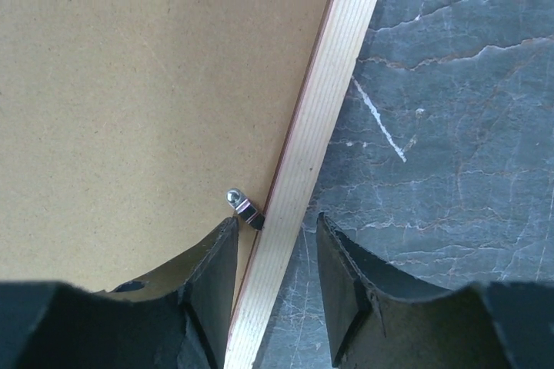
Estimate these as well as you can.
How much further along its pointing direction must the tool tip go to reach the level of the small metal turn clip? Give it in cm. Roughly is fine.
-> 1 centimetre.
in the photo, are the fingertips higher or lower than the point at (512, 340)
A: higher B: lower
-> A
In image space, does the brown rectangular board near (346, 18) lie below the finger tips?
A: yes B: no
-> B
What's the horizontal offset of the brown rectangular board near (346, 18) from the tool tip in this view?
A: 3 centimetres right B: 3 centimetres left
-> A
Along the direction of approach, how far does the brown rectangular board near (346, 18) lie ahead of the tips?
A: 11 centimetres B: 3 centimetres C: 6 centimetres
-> C
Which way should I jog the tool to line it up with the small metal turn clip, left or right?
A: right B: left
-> B
